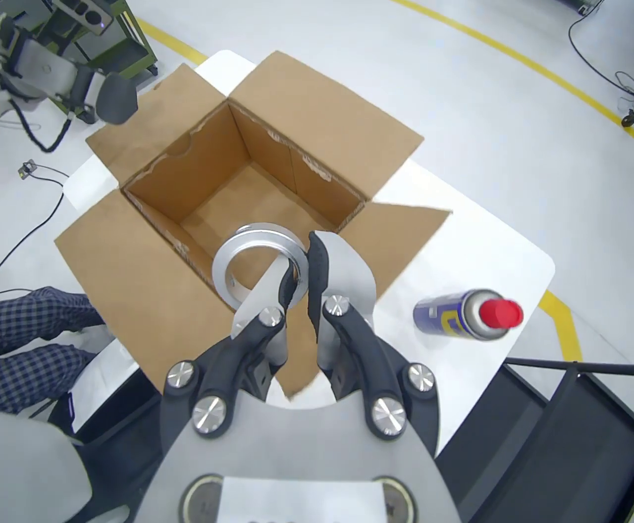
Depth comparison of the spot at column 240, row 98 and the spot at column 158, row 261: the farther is the spot at column 240, row 98.
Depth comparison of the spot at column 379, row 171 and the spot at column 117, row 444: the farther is the spot at column 117, row 444.
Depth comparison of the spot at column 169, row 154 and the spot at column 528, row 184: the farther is the spot at column 528, row 184.
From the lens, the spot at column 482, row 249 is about 45.0 centimeters away.
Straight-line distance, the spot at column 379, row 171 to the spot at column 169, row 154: 33.7 centimeters.
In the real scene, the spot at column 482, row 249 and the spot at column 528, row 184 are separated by 118.4 centimeters, point to point.
